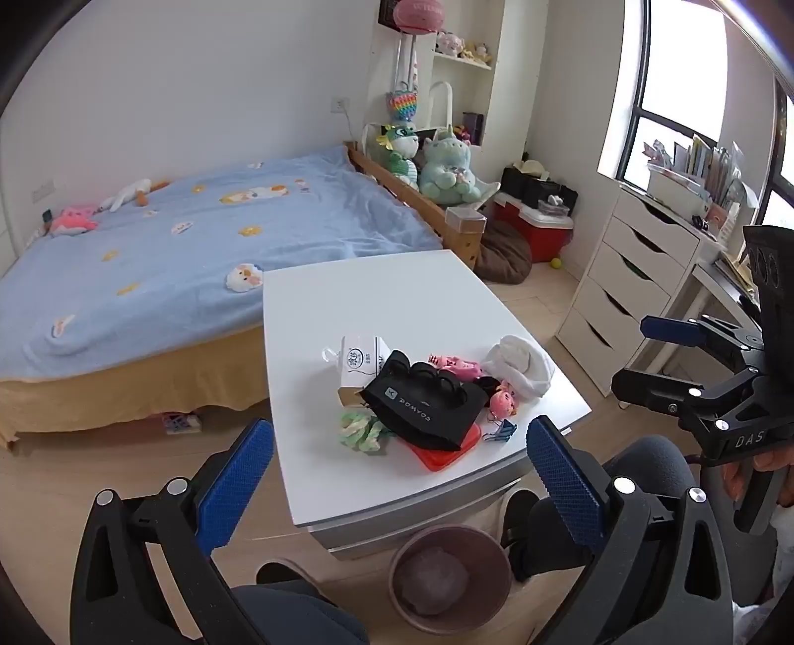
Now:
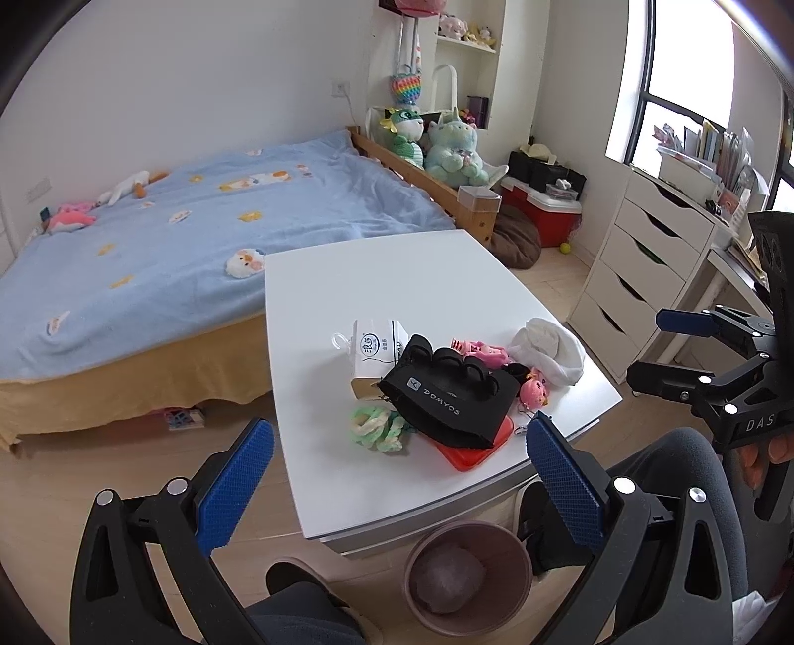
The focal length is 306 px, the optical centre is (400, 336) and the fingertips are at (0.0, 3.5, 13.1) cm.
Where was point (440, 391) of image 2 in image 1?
[414, 400]
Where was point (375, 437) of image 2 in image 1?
[357, 439]
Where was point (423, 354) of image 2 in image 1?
[401, 367]
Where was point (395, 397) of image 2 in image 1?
[374, 404]
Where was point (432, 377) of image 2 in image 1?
[408, 387]
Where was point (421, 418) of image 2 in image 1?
[397, 423]
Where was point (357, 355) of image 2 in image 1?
[343, 367]
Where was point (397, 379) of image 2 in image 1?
[376, 389]
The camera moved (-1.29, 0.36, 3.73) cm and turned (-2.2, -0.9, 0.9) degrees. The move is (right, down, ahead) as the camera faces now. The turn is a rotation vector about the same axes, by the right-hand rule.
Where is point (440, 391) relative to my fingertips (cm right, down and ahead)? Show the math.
In image 1: (414, 400)
Lens distortion: small
Corrected for the turn = (414, 400) rotated by (2.2, 0.9, -0.9) degrees = (420, 388)
Shift in x = 420 − 440 = -20 px
Pixels from centre = 420 − 400 = 20 px
Depth = (focal length × move right − pixels from centre × move ahead) ÷ shift = (306 × (-1.29) − 20 × 3.73) ÷ (-20) = (-394.74 − 74.6) ÷ (-20) = -469.34 ÷ (-20) = 23.5 cm
Right of the camera = (x − centre x) × depth ÷ focal length = (440 − 400) × 23.5 ÷ 306 = 3.1 cm
Down from the camera = (y − centre y) × depth ÷ focal length = (391 − 336) × 23.5 ÷ 306 = 4.2 cm
Offset = (right, down, depth) − fingertips = (3.1, 4.2, 23.5) − (0.0, 3.5, 13.1) = (3.1, 0.7, 10.4) cm
Between the fingers? no
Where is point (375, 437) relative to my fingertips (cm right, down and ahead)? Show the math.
In image 1: (357, 439)
Lens distortion: too large to triangulate
Depth ≈ 21.5 cm
Right of the camera ≈ -1.8 cm
Down from the camera ≈ 7.4 cm
Offset = (right, down, depth) − fingertips = (-1.8, 7.4, 21.5) − (0.0, 3.5, 13.1) = (-1.8, 3.9, 8.4) cm
Between the fingers? no
